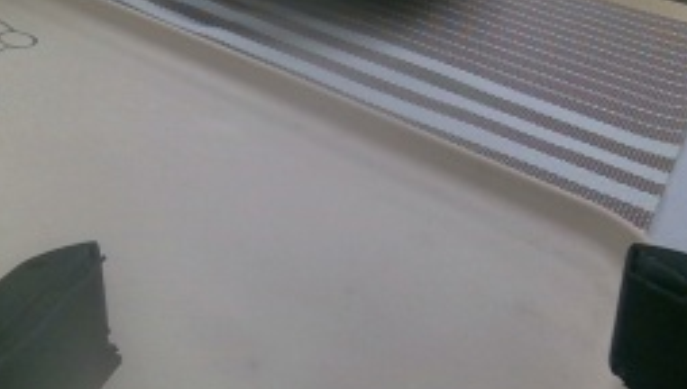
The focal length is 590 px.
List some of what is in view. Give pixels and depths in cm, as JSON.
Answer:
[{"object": "placemat", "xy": [547, 82], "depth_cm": 28.5}, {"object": "tray", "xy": [206, 241], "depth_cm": 18.2}]

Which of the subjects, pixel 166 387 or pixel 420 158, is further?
pixel 420 158

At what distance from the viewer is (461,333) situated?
0.164 meters

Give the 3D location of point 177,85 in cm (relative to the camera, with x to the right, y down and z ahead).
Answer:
(-7.1, -4.7, 25.0)

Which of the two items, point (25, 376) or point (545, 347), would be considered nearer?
point (25, 376)

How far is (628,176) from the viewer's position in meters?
0.233

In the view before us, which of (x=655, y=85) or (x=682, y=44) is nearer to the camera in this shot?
(x=655, y=85)

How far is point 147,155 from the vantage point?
8.34 inches

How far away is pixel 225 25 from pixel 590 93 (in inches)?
7.05

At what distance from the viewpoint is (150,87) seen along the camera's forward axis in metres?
0.247

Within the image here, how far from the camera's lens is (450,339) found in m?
0.162

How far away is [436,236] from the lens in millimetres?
194

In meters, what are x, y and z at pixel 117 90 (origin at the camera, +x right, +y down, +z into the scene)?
(-0.095, -0.044, 0.243)

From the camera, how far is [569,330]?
16.9 centimetres

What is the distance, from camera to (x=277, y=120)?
0.236 metres

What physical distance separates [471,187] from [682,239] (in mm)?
73

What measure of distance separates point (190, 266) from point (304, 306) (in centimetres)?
3.7
